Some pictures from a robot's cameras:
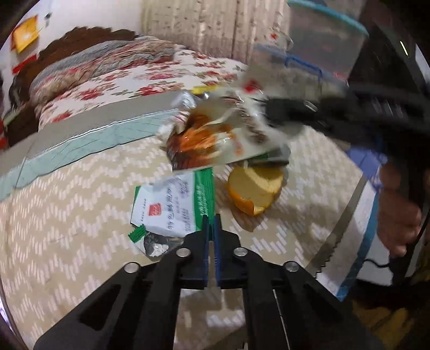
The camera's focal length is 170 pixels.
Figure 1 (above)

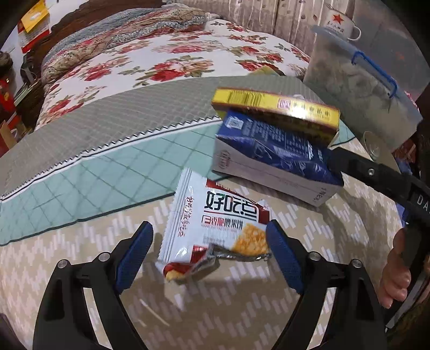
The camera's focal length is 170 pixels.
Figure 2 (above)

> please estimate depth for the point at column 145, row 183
About 151 mm
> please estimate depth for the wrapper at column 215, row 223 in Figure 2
About 113 mm
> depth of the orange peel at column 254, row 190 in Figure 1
About 167 mm
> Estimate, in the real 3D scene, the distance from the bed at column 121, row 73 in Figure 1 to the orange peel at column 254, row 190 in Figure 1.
About 1240 mm
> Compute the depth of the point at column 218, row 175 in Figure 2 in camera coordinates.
About 162 mm
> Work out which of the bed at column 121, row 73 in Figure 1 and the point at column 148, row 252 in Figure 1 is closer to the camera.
The point at column 148, row 252 in Figure 1
